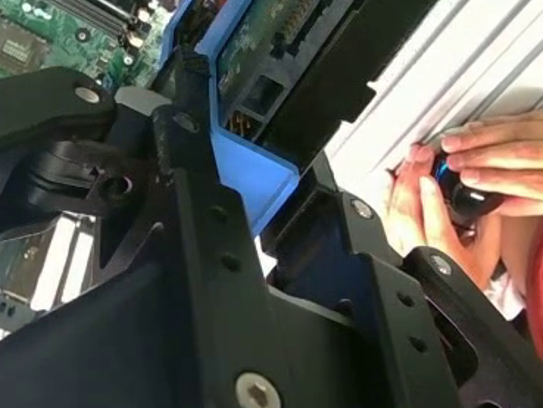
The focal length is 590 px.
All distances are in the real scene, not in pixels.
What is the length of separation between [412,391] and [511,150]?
1.402 feet

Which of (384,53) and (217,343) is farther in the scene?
(384,53)

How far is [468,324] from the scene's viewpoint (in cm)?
11.3

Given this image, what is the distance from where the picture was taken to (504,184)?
0.474 metres

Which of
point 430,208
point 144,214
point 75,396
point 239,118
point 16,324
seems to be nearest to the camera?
point 75,396

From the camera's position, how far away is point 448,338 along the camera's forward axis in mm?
115

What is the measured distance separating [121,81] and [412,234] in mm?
276

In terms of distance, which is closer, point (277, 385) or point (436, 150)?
point (277, 385)

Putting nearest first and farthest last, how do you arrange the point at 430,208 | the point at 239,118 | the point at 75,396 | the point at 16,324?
the point at 75,396 < the point at 239,118 < the point at 16,324 < the point at 430,208

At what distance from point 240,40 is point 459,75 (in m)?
0.392

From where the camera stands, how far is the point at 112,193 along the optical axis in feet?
0.349

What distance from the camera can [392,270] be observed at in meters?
0.103

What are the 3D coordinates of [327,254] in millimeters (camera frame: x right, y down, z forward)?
(11, 10, 120)

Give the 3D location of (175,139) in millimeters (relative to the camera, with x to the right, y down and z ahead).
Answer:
(-18, -12, 105)

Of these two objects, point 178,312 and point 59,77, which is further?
point 59,77

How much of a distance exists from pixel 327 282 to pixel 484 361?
2.9cm

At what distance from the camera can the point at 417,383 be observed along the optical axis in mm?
81

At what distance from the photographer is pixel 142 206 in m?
0.103

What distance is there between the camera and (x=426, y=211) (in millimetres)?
495

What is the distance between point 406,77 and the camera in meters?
0.485

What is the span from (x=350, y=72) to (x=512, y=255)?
0.669m

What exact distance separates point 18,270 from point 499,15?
421 millimetres

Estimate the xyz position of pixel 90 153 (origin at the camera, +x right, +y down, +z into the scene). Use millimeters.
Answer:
(-33, -9, 104)
